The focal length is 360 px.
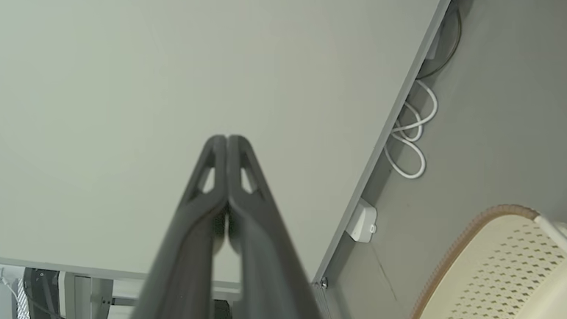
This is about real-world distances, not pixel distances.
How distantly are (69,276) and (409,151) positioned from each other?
36.65 inches

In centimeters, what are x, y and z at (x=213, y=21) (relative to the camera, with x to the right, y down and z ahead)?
(-12.1, -24.1, 60.1)

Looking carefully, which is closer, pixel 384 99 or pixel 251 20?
pixel 251 20

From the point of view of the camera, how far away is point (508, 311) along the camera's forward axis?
1.779 ft

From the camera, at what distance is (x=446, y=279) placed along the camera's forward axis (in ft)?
1.668

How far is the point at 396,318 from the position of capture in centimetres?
81.6

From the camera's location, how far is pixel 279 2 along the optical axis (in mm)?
606

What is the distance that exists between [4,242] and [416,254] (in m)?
0.920

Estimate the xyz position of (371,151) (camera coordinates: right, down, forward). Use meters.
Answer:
(0.188, -0.019, 0.824)

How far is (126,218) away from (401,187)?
629 mm

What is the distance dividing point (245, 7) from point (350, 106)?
0.963 feet

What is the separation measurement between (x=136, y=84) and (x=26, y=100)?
214mm

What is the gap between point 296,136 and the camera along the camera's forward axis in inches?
30.11

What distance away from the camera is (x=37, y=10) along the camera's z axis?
1.736ft

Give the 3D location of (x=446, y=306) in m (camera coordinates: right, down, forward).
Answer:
(0.217, 0.197, 0.530)

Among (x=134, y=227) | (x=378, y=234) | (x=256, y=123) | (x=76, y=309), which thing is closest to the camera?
(x=256, y=123)

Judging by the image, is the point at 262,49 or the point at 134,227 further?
the point at 134,227

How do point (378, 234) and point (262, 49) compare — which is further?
point (378, 234)

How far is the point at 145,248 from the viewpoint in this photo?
85.8 cm

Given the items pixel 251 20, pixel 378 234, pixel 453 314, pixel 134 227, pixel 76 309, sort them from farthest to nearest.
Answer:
pixel 76 309
pixel 378 234
pixel 134 227
pixel 251 20
pixel 453 314

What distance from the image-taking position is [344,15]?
0.643 meters

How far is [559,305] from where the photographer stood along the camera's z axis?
1.658 ft

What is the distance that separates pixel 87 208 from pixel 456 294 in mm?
712
